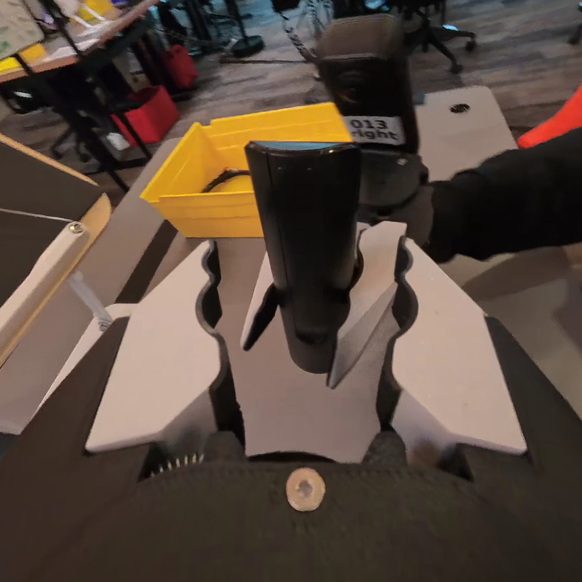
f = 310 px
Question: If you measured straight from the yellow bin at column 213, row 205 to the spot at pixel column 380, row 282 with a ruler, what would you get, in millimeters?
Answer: about 346 millimeters

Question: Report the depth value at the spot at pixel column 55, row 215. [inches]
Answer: about 12.9 inches

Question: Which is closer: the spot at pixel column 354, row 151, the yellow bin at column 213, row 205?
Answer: the spot at pixel column 354, row 151

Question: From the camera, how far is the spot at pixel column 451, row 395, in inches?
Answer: about 2.6 inches

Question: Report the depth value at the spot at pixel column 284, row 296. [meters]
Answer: about 0.169 meters

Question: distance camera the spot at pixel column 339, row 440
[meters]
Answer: about 0.311 meters

